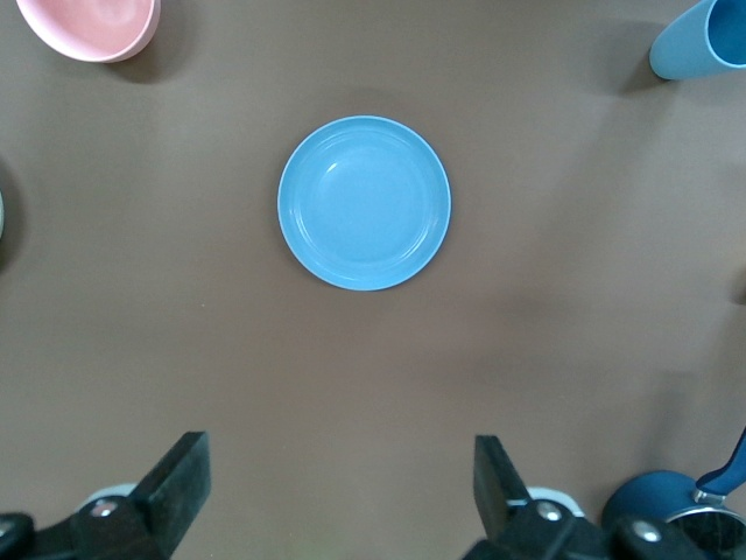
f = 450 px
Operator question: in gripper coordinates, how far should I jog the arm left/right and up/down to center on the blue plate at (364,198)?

0.1 centimeters right; 11.4 centimeters up

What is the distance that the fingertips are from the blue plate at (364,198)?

40.2 centimeters

